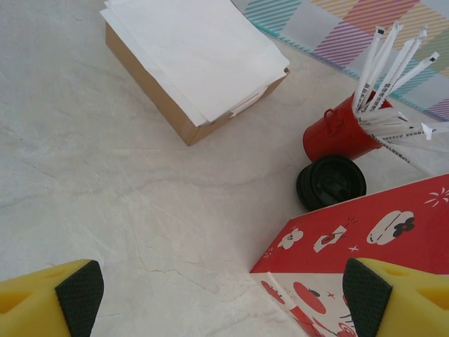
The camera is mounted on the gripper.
Q: If you had to nudge the red cup out of the gripper's reach, which direction, left or right, in the camera frame would you nudge it?
A: Right
Q: To grab the red cup, should the gripper head right or left in the camera's view?
A: Right
